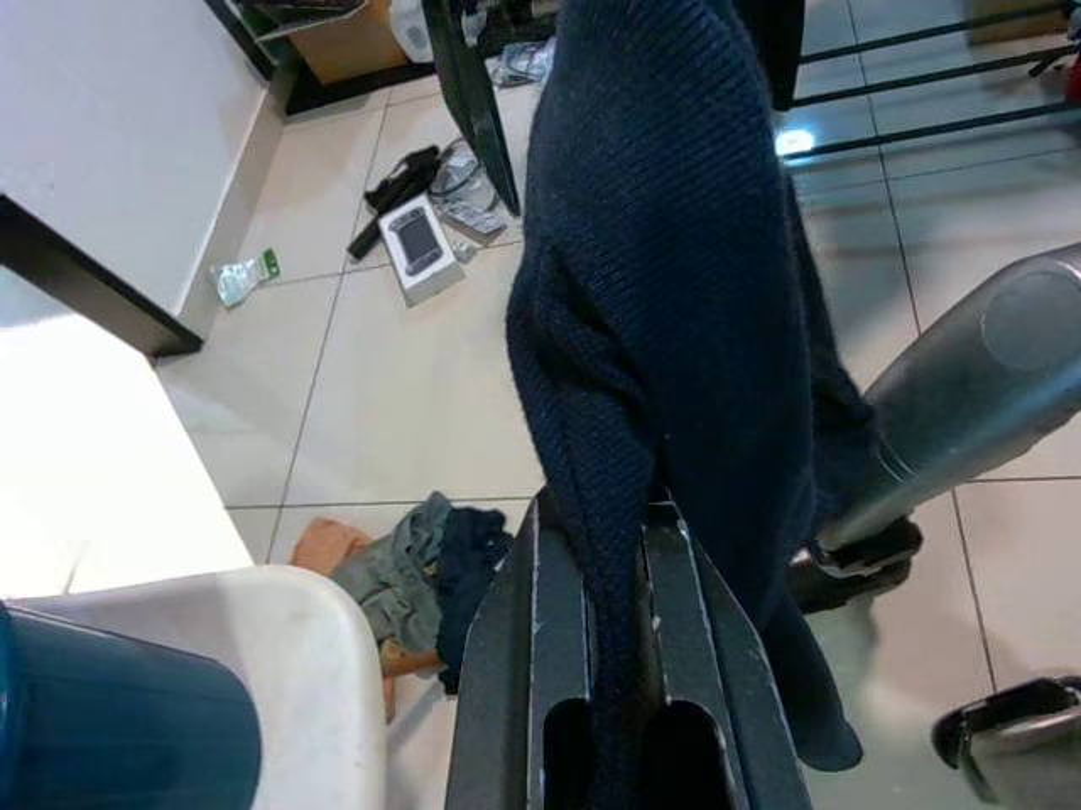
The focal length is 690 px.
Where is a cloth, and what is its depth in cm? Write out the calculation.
Position in the image: (475, 539)
Endpoints: (441, 680), (483, 511)
Apparent size = √((483 − 441)² + (680 − 511)²) = 174 px
Actual size ≈ 25.2 cm
Depth = focal length × actual size ÷ apparent size = 690 × 25.2 ÷ 174 = 99.9 cm
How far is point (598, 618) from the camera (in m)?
0.07
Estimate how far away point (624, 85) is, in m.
0.08
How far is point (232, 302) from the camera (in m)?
1.52
